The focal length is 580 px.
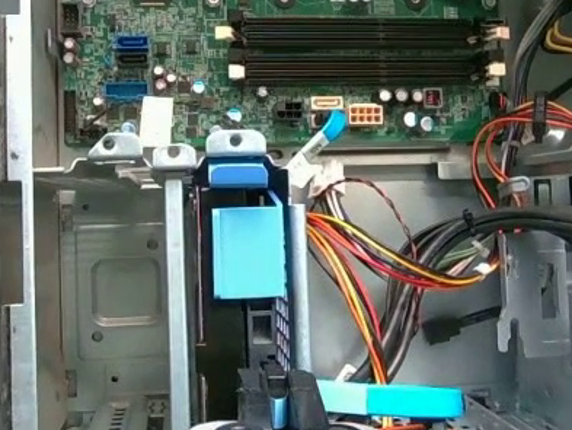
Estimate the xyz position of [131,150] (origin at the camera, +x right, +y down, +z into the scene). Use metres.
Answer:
(-0.044, -0.018, 0.159)

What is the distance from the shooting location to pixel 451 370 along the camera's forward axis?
0.346 metres

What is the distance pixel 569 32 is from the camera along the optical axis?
351 mm

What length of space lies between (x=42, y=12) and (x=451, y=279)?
0.228 m

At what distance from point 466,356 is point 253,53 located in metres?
0.211

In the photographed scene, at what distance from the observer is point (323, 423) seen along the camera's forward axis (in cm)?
12.4

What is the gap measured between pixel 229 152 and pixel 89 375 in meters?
0.199

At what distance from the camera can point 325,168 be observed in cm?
31.8

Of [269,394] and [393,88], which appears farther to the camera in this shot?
[393,88]

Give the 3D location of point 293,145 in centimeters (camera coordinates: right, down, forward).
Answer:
(0.4, -3.9, 31.6)

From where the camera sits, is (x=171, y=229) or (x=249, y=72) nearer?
(x=171, y=229)

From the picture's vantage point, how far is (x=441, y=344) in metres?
0.345

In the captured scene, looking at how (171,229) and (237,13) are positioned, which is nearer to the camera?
(171,229)

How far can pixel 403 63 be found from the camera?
316 mm

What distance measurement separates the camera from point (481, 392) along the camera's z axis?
34.9cm

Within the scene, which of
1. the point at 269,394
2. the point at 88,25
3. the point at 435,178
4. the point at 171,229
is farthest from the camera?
the point at 435,178

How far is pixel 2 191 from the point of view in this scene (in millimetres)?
143

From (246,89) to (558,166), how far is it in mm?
161

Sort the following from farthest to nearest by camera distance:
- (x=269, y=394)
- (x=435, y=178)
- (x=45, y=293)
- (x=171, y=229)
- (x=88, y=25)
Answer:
(x=435, y=178) > (x=88, y=25) > (x=45, y=293) > (x=171, y=229) > (x=269, y=394)

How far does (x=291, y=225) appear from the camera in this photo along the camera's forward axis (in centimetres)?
17.8

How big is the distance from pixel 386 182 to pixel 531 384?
0.440 feet

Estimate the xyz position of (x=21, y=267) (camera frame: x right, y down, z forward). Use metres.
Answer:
(-0.069, 0.014, 0.146)
